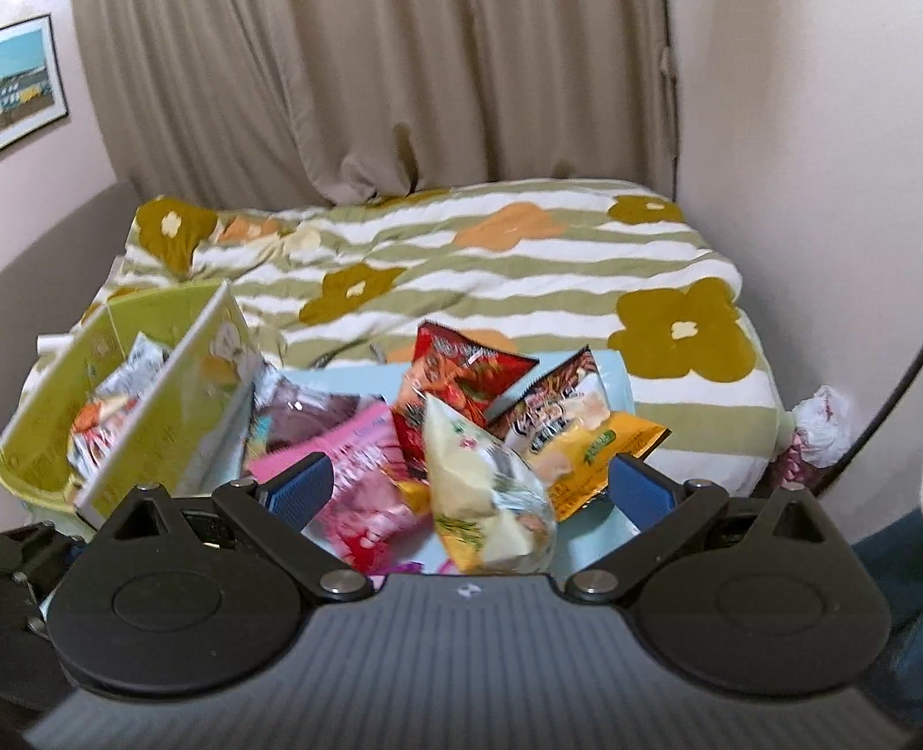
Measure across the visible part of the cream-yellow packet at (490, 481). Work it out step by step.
Real span ≈ 6.1 cm
Endpoints: (430, 490), (536, 476)
Span in the image = √((536 − 430)² + (490 − 476)²) = 107 px
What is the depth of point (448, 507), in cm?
22.2
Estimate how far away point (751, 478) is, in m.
0.54
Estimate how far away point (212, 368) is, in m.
0.39
